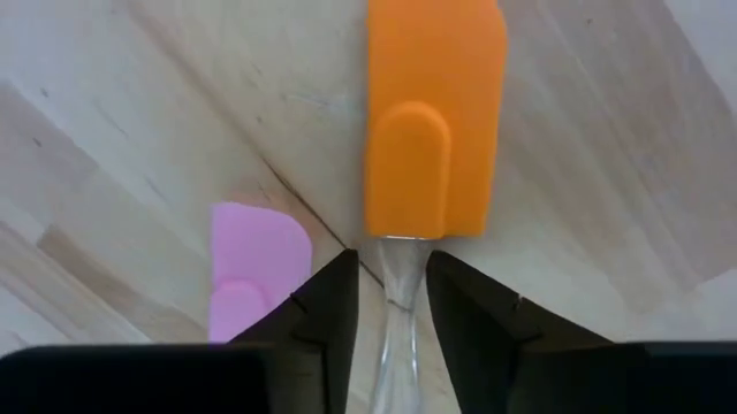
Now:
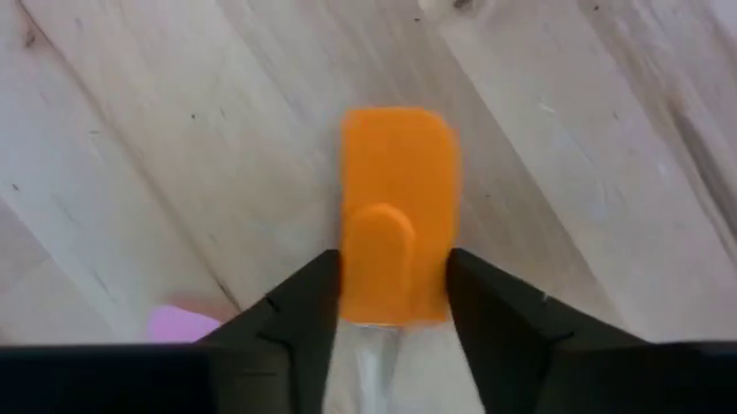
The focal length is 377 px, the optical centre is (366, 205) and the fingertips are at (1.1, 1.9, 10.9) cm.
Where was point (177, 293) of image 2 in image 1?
[233, 187]
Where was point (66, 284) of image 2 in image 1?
[123, 192]
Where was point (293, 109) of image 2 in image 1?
out of view
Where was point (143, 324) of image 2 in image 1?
[205, 225]
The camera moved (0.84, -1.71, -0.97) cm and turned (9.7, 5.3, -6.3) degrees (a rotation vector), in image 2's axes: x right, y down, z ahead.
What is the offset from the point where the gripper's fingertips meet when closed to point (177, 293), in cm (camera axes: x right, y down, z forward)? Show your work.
Same point in image 1: (233, 187)
Lens distortion: small
Corrected for the turn = (233, 187) rotated by (-9.7, -5.3, 6.3) degrees = (191, 234)
Shift in y = 234 - 293 = -59 px
Pixels from centre = 234 - 205 = 29 px
Depth = (focal length · move down - pixels from centre · move ahead) / shift = (377 · (-1.71) - 29 · (-0.97)) / (-59) = (-644.67 - (-28.13)) / (-59) = -616.54 / (-59) = 10.4 cm
Right of the camera = (x - centre x) · depth / focal length = (177 - 366) · 10.4 / 377 = -5.2 cm
Down from the camera = (y - centre y) · depth / focal length = (293 - 205) · 10.4 / 377 = 2.4 cm
Offset = (right, down, depth) - fingertips = (-5.2, 2.4, 10.4) - (1.1, 1.9, 10.9) = (-6.3, 0.5, -0.5) cm
If I closed now, would that point be between the fingertips? no
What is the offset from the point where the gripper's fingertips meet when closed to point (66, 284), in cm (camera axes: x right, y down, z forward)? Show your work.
Same point in image 1: (123, 192)
Lens distortion: small
Corrected for the turn = (123, 192) rotated by (-9.7, -5.3, 6.3) degrees = (69, 227)
Shift in y = 227 - 284 = -57 px
Pixels from centre = 227 - 205 = 22 px
Depth = (focal length · move down - pixels from centre · move ahead) / shift = (377 · (-1.71) - 22 · (-0.97)) / (-57) = (-644.67 - (-21.34)) / (-57) = -623.33 / (-57) = 10.9 cm
Right of the camera = (x - centre x) · depth / focal length = (66 - 366) · 10.9 / 377 = -8.7 cm
Down from the camera = (y - centre y) · depth / focal length = (284 - 205) · 10.9 / 377 = 2.3 cm
Offset = (right, down, depth) - fingertips = (-8.7, 2.3, 10.9) - (1.1, 1.9, 10.9) = (-9.8, 0.4, 0.0) cm
If I closed now, would that point be between the fingertips? no
